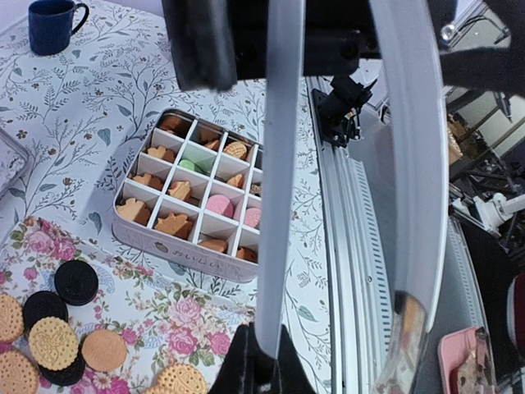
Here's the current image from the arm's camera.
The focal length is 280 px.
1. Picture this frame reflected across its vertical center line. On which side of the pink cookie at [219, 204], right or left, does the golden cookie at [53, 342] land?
Right.
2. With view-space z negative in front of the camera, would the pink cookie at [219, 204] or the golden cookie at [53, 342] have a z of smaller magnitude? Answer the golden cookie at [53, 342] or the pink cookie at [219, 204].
The golden cookie.
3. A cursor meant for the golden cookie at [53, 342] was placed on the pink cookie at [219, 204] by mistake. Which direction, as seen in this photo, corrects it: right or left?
Left.
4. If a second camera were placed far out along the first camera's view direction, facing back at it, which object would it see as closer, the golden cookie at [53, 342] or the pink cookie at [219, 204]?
The pink cookie.
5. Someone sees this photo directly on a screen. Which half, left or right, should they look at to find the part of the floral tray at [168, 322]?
Left.
